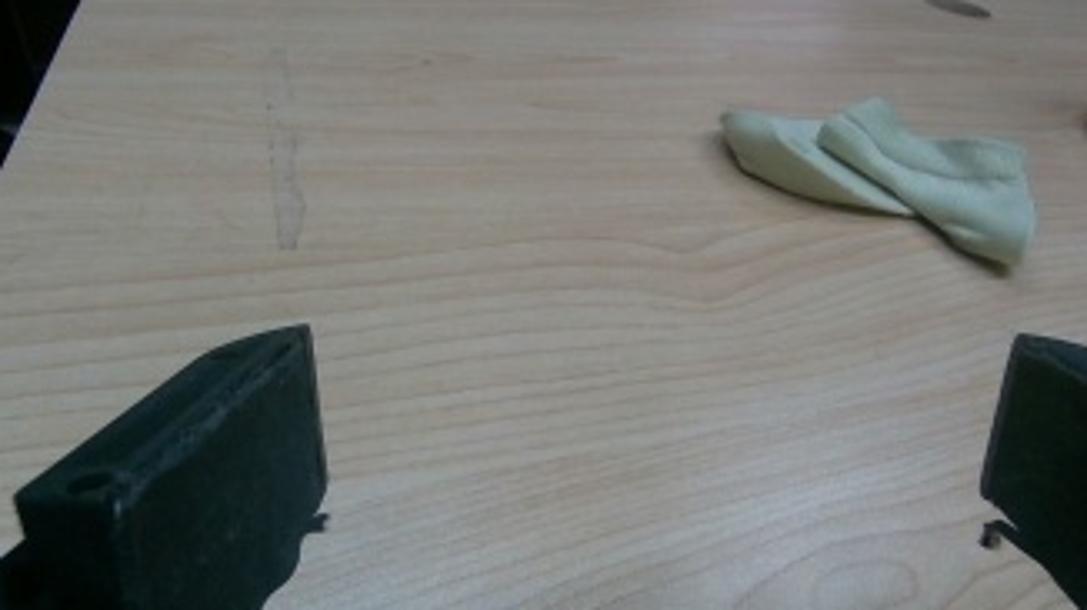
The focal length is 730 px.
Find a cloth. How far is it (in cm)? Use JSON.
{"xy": [848, 161], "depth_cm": 29.1}
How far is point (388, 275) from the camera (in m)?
0.206
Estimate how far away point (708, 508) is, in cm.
15.9
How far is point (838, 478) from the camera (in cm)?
17.1
